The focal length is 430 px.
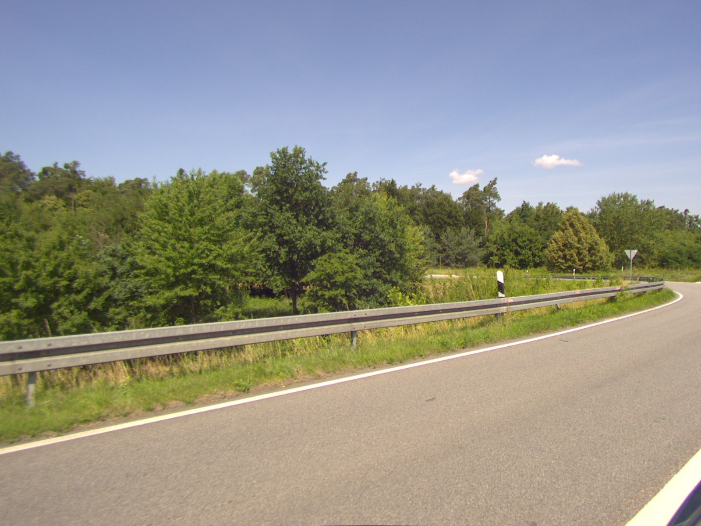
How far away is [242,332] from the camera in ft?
90.2

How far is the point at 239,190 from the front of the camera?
2939 centimetres

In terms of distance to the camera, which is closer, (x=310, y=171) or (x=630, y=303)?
(x=630, y=303)

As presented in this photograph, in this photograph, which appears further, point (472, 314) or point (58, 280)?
point (58, 280)

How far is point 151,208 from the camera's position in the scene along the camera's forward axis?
20623 millimetres

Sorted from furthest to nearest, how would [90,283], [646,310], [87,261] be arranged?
[87,261] → [90,283] → [646,310]

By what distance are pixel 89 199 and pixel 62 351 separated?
20.6m

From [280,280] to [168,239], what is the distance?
7319mm

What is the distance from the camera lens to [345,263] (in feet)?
80.5

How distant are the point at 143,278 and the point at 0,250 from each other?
5.50 m

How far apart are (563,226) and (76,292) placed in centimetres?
5611

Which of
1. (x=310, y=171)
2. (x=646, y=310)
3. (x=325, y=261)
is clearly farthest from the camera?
(x=310, y=171)

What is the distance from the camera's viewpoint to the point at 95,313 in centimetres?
1991

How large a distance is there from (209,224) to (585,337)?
1696cm

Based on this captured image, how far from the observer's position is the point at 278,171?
1017 inches

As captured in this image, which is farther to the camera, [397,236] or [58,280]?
[397,236]

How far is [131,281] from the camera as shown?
20277 mm

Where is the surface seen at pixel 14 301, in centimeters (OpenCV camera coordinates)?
(-1248, 137, 1679)

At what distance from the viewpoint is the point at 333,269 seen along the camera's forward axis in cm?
2317

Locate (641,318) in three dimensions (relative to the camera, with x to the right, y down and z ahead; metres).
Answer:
(7.80, 1.44, 11.34)

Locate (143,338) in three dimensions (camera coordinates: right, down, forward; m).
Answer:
(-12.56, 4.40, 27.08)

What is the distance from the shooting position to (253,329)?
27662mm

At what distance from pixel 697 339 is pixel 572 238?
51.2 m
